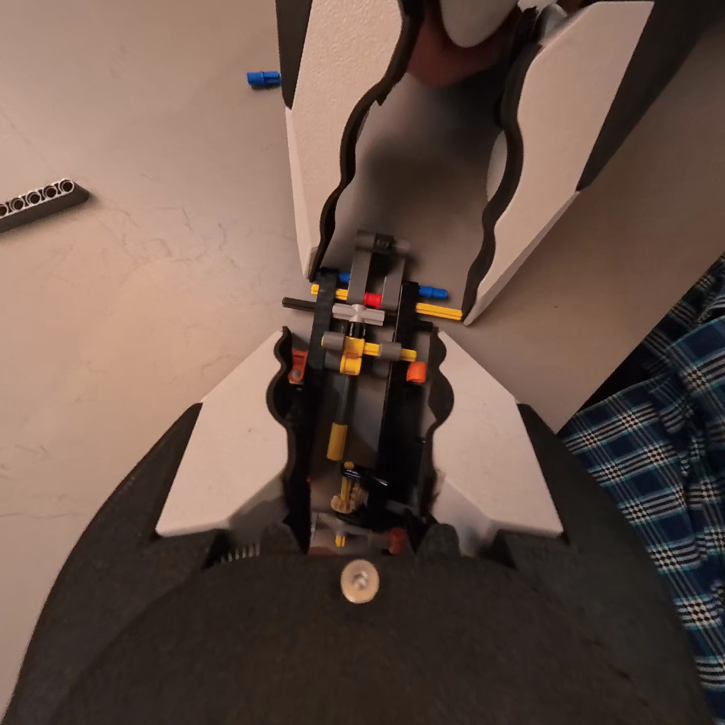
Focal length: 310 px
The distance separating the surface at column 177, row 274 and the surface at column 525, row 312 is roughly 172mm.
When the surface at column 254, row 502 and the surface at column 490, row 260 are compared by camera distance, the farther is the surface at column 490, row 260.
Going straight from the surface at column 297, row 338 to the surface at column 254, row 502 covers 99mm.
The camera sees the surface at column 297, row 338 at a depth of 154mm.
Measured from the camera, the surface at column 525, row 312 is 155mm away.
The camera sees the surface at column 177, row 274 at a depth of 154mm.
